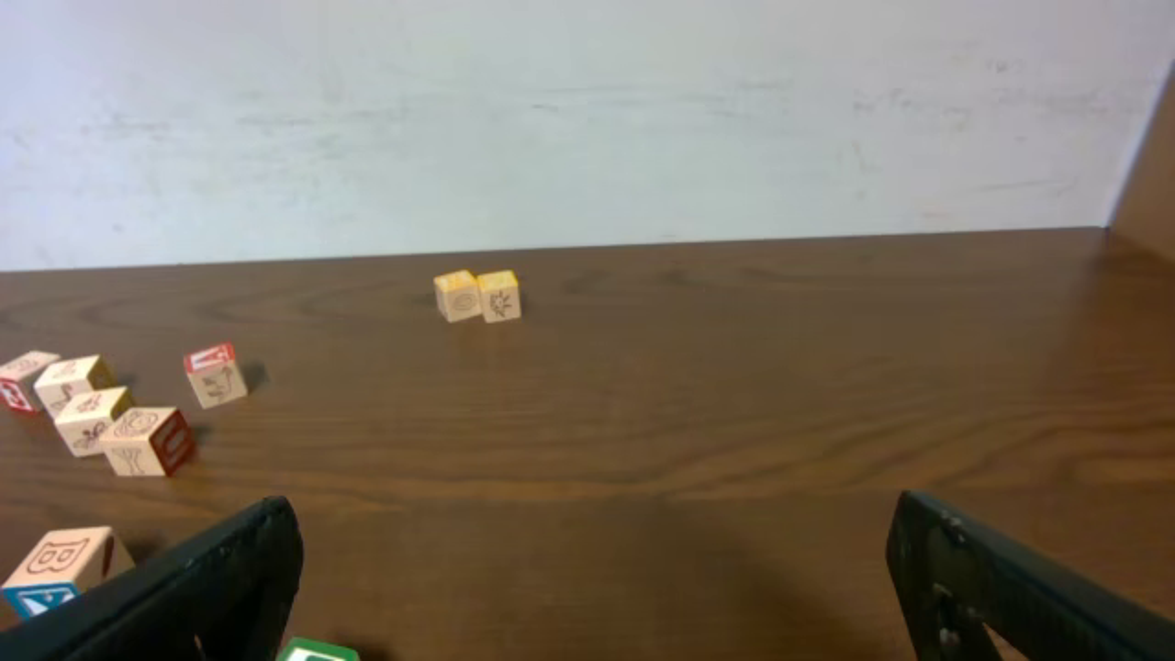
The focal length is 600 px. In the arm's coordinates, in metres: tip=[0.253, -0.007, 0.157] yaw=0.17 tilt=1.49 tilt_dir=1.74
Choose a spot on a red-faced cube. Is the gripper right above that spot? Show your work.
Red-faced cube: at (212, 373)
Going straight down, the gripper lands: below the picture
Offset right in the picture ≈ -0.260 m
Offset up in the picture ≈ 0.269 m
Picture right, in the arm's axes = (cos(yaw), sin(yaw)) = (cos(0.17), sin(0.17)) = (0.986, 0.169)
Picture up, in the arm's axes = (-sin(yaw), cos(yaw)) = (-0.169, 0.986)
Move = offset right × picture right + offset up × picture up = -0.260 × (0.986, 0.169) + 0.269 × (-0.169, 0.986) = (-0.302, 0.221) m
Target = tip + move = (0.253, -0.007) + (-0.302, 0.221) = (-0.049, 0.214) m
Length of the move = √((-0.302)² + 0.221²) = 0.374 m
Lined up (within 0.02 m)? 0.374 ≥ 0.02, so no
